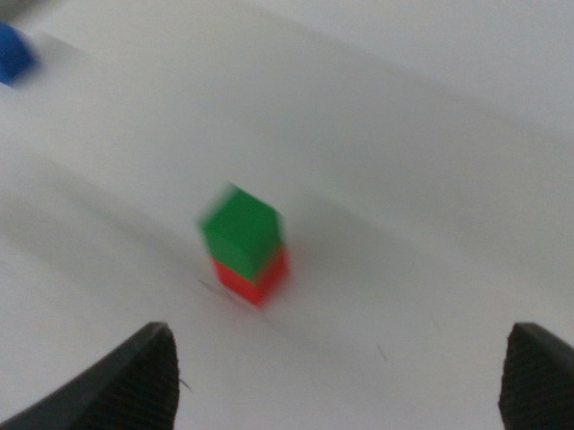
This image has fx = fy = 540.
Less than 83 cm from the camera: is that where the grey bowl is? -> Not visible
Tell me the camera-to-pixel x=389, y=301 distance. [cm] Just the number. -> 52.4
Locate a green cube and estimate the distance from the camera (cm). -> x=240, y=229, 45.1 cm
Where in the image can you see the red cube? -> x=250, y=277
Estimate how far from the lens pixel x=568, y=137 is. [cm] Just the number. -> 62.5
